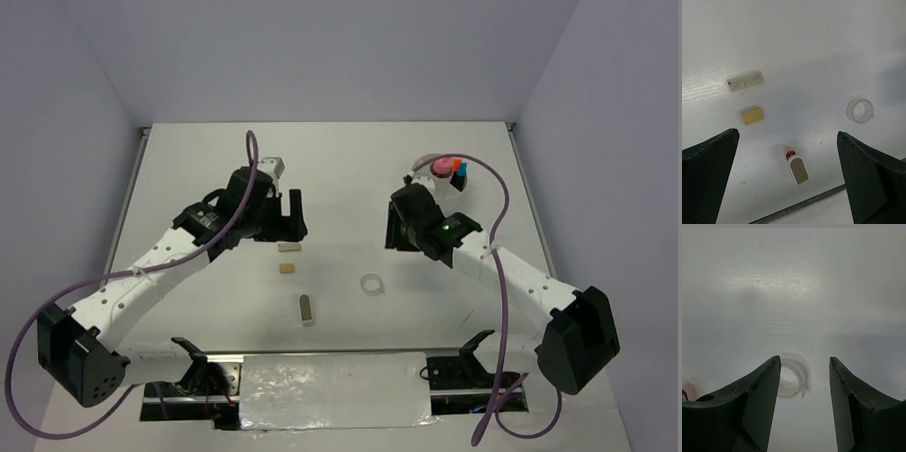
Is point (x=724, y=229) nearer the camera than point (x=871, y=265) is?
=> no
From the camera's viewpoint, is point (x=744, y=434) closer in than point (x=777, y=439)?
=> yes
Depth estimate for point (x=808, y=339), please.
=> I'd say 264 mm.
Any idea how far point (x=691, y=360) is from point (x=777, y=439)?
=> Just about 176 mm.
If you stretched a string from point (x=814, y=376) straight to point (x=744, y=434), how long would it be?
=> Approximately 199 mm.
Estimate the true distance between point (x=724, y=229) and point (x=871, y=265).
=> Somewhere around 188 mm.
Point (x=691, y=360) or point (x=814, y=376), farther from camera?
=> The farther one is point (x=691, y=360).
